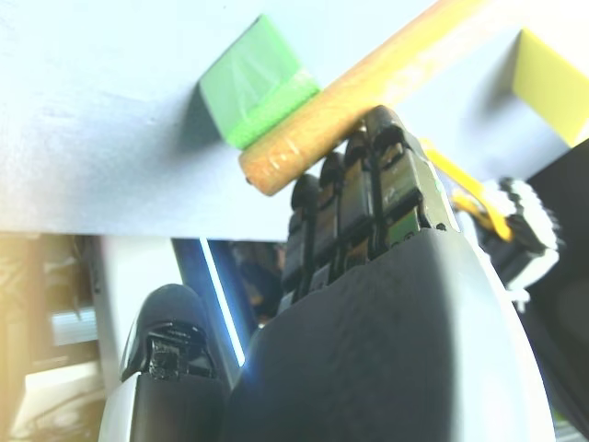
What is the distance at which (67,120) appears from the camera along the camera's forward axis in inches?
6.90

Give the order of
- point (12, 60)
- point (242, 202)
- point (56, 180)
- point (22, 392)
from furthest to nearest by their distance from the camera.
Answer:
1. point (22, 392)
2. point (242, 202)
3. point (56, 180)
4. point (12, 60)

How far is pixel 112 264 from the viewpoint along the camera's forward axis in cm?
53.4

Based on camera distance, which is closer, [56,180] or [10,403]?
[56,180]

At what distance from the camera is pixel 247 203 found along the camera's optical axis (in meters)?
0.321

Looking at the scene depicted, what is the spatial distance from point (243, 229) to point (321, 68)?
19.7 centimetres

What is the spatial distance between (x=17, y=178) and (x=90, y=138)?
52 mm

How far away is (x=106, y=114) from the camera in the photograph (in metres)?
0.184

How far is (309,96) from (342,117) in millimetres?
26

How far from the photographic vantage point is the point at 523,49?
314 millimetres

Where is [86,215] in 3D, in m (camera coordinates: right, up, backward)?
(-0.178, 0.016, -0.235)

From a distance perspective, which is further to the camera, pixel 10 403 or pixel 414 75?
pixel 10 403

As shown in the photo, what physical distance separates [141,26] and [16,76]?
67mm

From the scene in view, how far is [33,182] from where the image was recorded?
194 millimetres

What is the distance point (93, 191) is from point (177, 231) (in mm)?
89

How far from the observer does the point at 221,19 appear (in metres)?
0.173

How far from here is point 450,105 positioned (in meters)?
0.352

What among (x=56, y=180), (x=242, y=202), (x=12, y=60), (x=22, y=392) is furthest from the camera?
(x=22, y=392)

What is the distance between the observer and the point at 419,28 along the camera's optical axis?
14.9 centimetres

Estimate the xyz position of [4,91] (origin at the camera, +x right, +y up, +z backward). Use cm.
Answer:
(-15.9, 7.4, -14.9)

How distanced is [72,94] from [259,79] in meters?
0.104

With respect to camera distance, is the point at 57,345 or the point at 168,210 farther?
the point at 57,345

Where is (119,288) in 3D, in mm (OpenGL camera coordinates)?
(-335, -92, -517)
